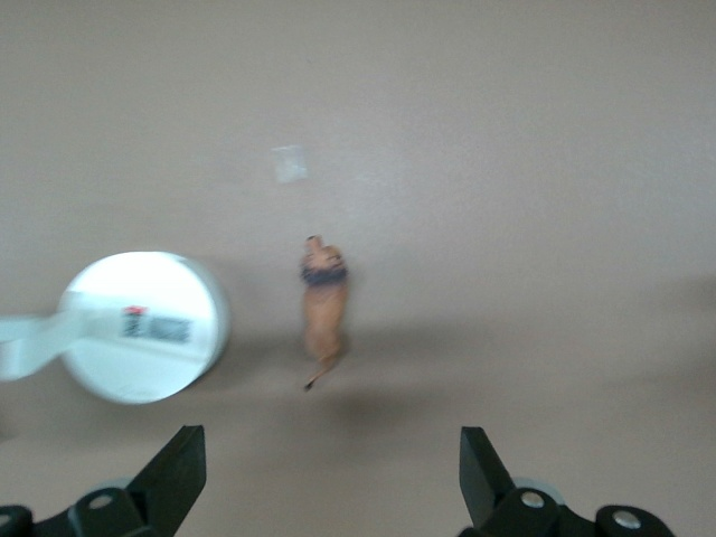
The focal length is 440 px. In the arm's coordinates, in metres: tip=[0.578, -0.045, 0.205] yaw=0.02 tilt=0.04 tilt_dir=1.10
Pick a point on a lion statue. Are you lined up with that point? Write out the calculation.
Lion statue: at (323, 308)
Where the gripper would land: (345, 332)
Error right in the picture: about -0.014 m
Error up in the picture: about 0.028 m
Picture right, in the arm's axes = (cos(yaw), sin(yaw)) = (cos(0.02), sin(0.02)) = (1.000, 0.020)
Picture up, in the arm's axes = (-sin(yaw), cos(yaw)) = (-0.020, 1.000)
Move = error right * picture right + error up * picture up = -0.014 * (1.000, 0.020) + 0.028 * (-0.020, 1.000) = (-0.015, 0.028) m
Target = tip + move = (0.578, -0.045) + (-0.015, 0.028) = (0.563, -0.017) m
Distance to move = sqrt((-0.015)^2 + 0.028^2) = 0.032 m
Lined up (within 0.02 m)? 0.032 >= 0.02, so no
